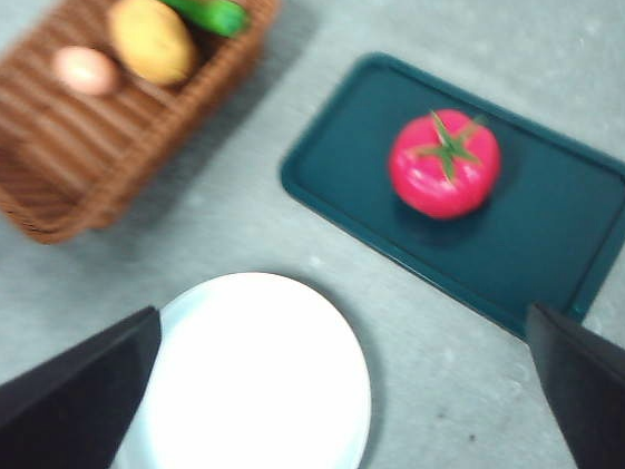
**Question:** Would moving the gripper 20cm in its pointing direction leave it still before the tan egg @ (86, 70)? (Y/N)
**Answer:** Y

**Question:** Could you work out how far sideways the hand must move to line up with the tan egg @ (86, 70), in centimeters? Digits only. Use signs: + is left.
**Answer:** 23.3

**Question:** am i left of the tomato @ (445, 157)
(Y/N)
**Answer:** Y

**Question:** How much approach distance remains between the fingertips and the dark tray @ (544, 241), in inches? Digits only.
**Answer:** 9.6

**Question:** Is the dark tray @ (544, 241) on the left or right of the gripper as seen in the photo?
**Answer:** right

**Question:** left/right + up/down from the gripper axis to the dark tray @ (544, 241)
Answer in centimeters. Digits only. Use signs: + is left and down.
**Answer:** [-15.3, 9.7]

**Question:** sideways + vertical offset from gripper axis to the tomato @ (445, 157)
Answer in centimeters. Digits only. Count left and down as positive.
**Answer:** [-7.0, 2.7]

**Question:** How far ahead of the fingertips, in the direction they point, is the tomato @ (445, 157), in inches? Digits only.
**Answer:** 9.2

